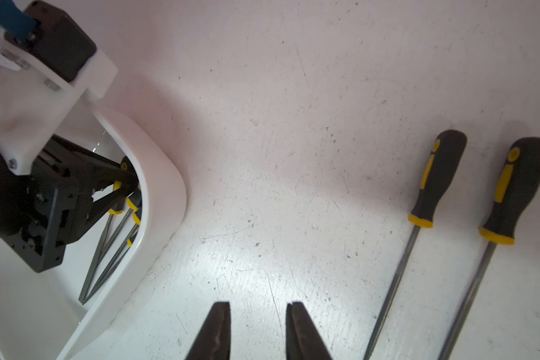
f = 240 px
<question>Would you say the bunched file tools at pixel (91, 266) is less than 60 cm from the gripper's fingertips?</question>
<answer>Yes.</answer>
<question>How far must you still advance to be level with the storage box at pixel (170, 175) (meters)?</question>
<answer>About 0.125 m.</answer>
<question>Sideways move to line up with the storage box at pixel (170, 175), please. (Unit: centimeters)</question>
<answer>8.2 cm left.</answer>
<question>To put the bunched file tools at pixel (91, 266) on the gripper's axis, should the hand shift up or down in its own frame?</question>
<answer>Down.</answer>
